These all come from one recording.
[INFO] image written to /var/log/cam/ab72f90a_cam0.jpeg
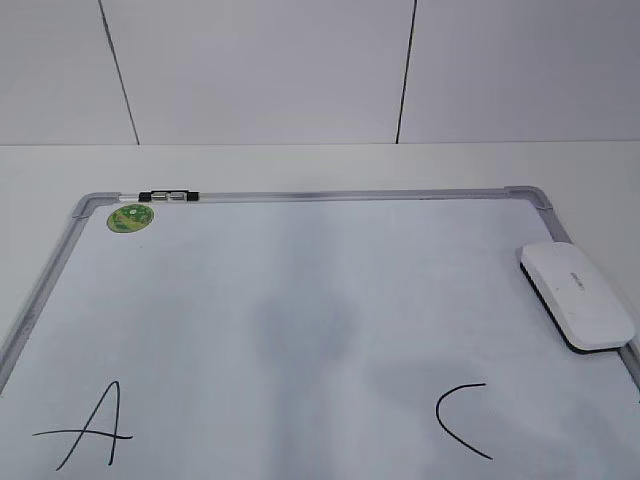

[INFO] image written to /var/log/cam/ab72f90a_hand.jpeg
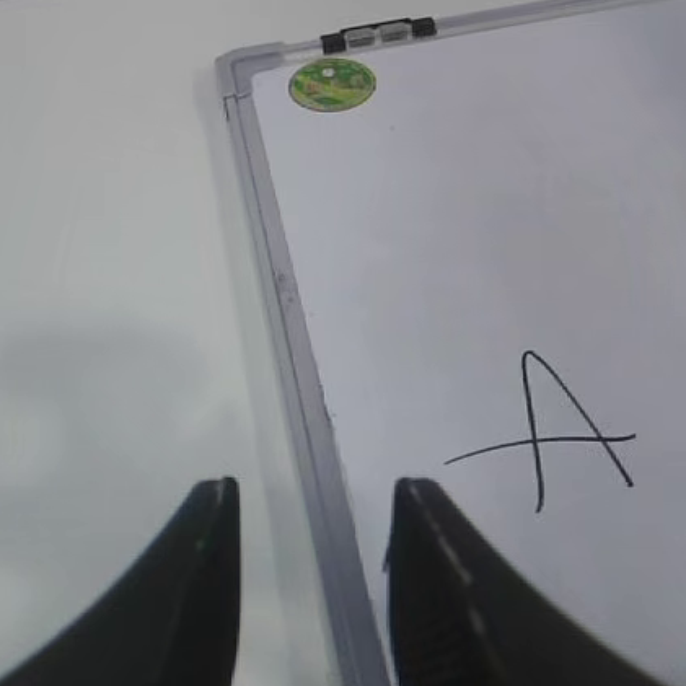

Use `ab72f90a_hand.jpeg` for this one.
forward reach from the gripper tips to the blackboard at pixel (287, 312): 26.1 cm
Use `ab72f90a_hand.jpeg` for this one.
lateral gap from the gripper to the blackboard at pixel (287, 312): Left by 0.9 cm
